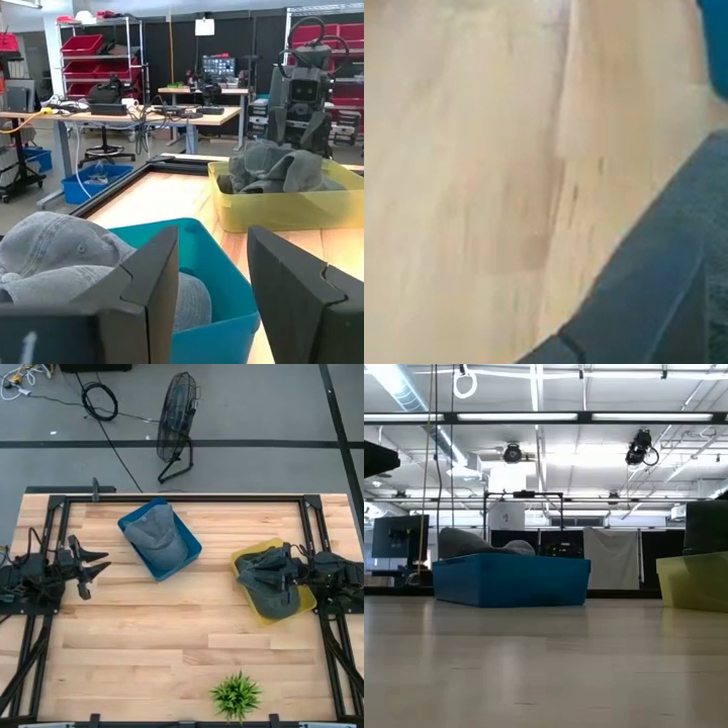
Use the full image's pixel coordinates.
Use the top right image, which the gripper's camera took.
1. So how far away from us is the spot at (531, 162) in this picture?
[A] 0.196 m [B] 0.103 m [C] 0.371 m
C
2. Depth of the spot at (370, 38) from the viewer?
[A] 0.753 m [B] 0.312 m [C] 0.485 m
C
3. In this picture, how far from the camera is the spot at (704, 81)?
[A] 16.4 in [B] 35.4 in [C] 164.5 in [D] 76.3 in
A
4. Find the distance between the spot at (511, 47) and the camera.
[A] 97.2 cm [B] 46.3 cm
B
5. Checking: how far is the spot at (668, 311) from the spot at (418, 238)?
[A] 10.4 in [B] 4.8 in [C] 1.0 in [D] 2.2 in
A
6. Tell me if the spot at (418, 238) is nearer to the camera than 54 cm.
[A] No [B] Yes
B
